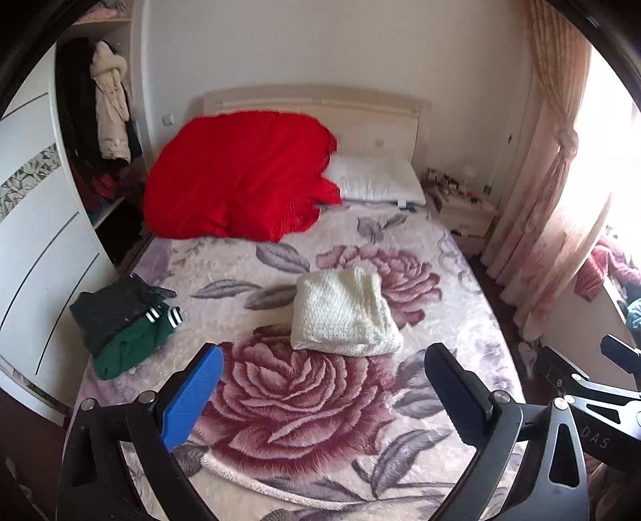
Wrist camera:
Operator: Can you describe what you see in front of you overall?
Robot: I see a bedroom with a bed covered by a pale blanket with large rose patterns. On the bed are a big red bundle of fabric, a pillow, a folded white knit item and some dark green and black clothing. An open wardrobe with hanging clothes is on the left, and a bright window is on the right.
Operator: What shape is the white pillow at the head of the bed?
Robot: The pillow is roughly rectangular.
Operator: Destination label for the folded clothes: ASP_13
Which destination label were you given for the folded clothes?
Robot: The destination label is ASP_13.
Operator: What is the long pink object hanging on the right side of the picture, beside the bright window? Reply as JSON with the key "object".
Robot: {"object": "curtain"}
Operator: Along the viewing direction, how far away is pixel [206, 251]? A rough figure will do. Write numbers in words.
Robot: seventy-nine centimetres
